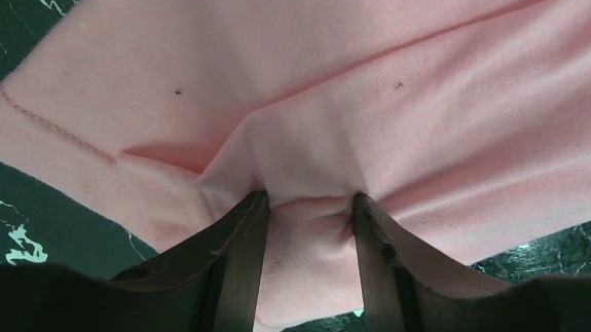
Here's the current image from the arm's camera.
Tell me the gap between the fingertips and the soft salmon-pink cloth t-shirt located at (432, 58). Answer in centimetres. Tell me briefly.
Looks like 6.8 cm.
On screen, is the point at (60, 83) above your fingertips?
Yes.
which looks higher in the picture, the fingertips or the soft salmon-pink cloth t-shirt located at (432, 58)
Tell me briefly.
The soft salmon-pink cloth t-shirt located at (432, 58) is higher in the picture.
